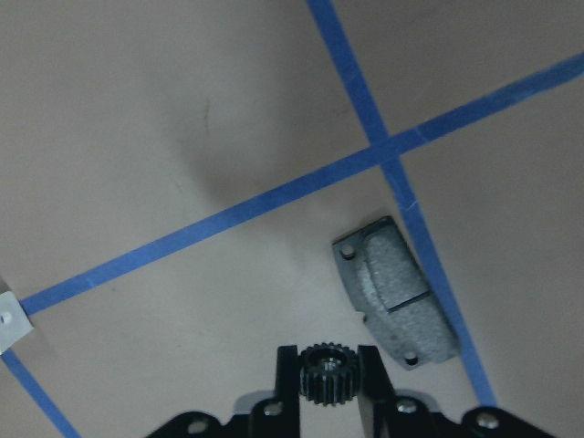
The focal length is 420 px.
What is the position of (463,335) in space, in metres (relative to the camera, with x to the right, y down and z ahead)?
(0.095, 0.064, 0.238)

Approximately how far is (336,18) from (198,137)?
8.3cm

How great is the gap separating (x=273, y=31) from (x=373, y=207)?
0.10 m

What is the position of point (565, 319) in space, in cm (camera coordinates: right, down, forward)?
(15.1, 5.5, 23.5)

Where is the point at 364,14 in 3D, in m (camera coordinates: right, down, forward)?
(0.031, -0.092, 0.188)

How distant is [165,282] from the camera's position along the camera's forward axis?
0.749ft

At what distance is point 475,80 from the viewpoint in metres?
0.20

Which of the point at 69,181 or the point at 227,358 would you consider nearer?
the point at 69,181

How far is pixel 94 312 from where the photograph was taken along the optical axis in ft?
0.77

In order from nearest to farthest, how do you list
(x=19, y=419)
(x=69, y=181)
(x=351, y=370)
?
1. (x=351, y=370)
2. (x=69, y=181)
3. (x=19, y=419)

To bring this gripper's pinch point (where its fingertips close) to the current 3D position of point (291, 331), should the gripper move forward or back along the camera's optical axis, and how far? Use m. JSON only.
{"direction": "forward", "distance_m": 0.077}

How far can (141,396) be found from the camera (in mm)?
251

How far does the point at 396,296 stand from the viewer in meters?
0.22

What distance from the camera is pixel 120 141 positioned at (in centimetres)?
20.5

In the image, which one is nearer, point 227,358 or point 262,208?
point 262,208

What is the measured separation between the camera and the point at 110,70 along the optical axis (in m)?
0.20

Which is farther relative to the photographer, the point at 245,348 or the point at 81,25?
the point at 245,348

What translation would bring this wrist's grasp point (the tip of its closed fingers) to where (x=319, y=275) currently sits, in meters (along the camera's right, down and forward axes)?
(0.001, -0.028, 0.066)

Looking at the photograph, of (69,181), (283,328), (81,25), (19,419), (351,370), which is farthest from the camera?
(19,419)

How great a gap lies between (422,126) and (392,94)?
2.1 cm

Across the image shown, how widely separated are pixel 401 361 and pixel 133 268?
156mm

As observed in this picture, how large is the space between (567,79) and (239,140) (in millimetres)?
156

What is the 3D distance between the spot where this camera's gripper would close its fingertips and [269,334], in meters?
0.08

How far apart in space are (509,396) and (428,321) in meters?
0.08

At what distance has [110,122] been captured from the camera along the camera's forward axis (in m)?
0.20

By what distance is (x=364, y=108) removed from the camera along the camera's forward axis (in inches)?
7.88

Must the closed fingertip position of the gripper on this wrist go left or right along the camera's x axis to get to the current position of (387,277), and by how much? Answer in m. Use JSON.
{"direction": "right", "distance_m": 0.035}
